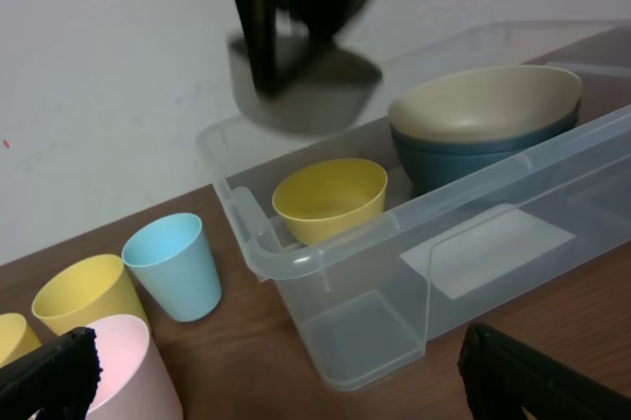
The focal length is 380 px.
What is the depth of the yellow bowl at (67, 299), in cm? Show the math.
Actual size: about 8.2 cm
Opposite edges: (33, 301), (132, 286)
Apparent size = sqrt((132 - 33)^2 + (301 - 286)^2) = 100 px
Distance from the camera = focal length * actual size / apparent size = 380 * 8.2 / 100 = 31.2 cm
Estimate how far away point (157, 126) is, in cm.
56.3
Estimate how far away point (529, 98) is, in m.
0.389
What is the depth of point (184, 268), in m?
0.325
